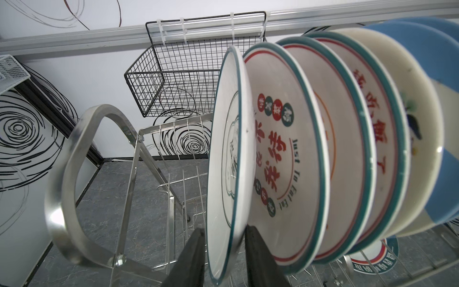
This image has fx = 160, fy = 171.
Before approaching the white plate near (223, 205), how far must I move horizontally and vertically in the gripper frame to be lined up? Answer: Right: 1 millimeter and down: 39 millimeters
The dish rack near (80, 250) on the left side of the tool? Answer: Yes
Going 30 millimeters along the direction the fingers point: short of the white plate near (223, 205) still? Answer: Yes
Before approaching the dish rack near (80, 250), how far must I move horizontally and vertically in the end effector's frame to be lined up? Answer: Left: 110 millimeters and down: 38 millimeters
